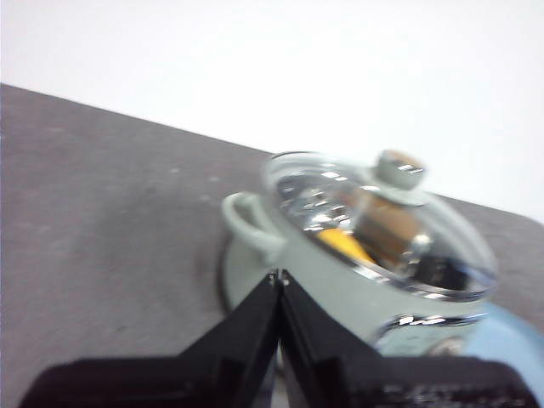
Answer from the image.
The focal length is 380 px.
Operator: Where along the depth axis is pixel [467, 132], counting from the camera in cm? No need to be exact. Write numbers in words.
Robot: ninety-one centimetres
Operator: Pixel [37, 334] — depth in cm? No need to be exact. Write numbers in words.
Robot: thirty centimetres
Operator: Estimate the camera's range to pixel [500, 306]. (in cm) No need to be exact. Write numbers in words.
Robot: fifty-eight centimetres
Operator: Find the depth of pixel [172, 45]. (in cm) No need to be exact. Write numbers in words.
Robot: seventy-one centimetres
